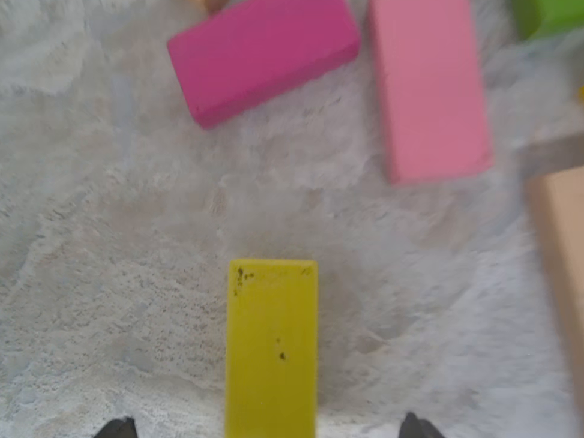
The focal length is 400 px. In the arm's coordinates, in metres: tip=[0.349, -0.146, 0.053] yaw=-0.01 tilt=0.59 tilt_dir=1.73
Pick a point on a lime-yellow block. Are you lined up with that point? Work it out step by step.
Lime-yellow block: at (270, 348)
Going straight down, the gripper lands at: (279, 396)
Error right in the image ≈ -0.002 m
Error up in the image ≈ 0.012 m
Image right, in the arm's axes = (cos(yaw), sin(yaw)) = (cos(-0.01), sin(-0.01)) = (1.000, -0.010)
Image up, in the arm's axes = (-sin(yaw), cos(yaw)) = (0.010, 1.000)
Move = error right * image right + error up * image up = -0.002 * (1.000, -0.010) + 0.012 * (0.010, 1.000) = (-0.002, 0.012) m
Goal = tip + move = (0.349, -0.146) + (-0.002, 0.012) = (0.347, -0.134) m
Distance to move = sqrt((-0.002)^2 + 0.012^2) = 0.012 m
Lined up (within 0.02 m)? 0.012 < 0.02, so yes
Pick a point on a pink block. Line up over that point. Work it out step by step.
Pink block: at (282, 36)
Going straight down, the gripper lands at: (279, 396)
Error right in the image ≈ 0.003 m
Error up in the image ≈ 0.103 m
Image right, in the arm's axes = (cos(yaw), sin(yaw)) = (cos(-0.01), sin(-0.01)) = (1.000, -0.010)
Image up, in the arm's axes = (-sin(yaw), cos(yaw)) = (0.010, 1.000)
Move = error right * image right + error up * image up = 0.003 * (1.000, -0.010) + 0.103 * (0.010, 1.000) = (0.004, 0.103) m
Goal = tip + move = (0.349, -0.146) + (0.004, 0.103) = (0.353, -0.043) m
Distance to move = sqrt(0.004^2 + 0.103^2) = 0.103 m
Lined up before moving (within 0.02 m)? 0.103 >= 0.02, so no
